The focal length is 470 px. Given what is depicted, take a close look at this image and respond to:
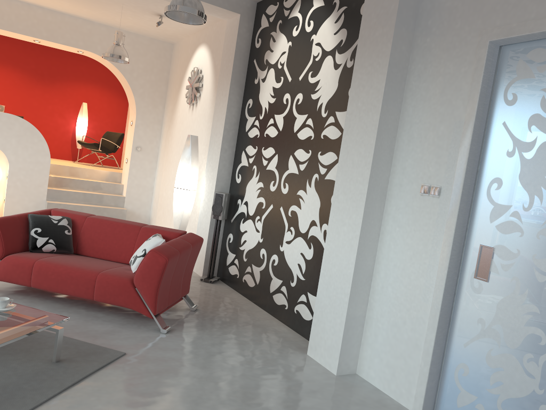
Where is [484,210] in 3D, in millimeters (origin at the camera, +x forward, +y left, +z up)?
(2991, -1338, -32)

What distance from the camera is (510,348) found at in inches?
109

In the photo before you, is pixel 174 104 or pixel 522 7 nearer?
pixel 522 7

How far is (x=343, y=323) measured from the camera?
11.8ft

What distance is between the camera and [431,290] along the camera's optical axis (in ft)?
10.4

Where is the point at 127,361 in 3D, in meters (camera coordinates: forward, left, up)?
(3.30, 1.02, -1.09)

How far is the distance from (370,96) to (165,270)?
2.15 metres

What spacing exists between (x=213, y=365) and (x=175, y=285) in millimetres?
1058

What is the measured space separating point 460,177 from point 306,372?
182cm

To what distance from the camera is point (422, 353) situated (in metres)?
3.16

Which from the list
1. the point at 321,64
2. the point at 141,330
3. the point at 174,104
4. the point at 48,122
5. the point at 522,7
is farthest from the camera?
the point at 48,122

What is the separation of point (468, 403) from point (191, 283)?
11.5 ft

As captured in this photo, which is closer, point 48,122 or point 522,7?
point 522,7

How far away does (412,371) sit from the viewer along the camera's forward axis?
10.6 ft

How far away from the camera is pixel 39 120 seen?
10461 mm

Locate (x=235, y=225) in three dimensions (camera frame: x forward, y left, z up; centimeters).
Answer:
(580, 46, -25)

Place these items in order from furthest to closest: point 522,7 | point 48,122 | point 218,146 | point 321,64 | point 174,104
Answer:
point 48,122 → point 174,104 → point 218,146 → point 321,64 → point 522,7

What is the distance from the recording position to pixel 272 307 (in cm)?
487

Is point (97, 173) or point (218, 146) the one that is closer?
point (218, 146)

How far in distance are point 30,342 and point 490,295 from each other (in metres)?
3.11

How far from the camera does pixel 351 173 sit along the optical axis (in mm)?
3689

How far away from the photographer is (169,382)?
3.09 m

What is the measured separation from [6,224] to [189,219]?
313 centimetres
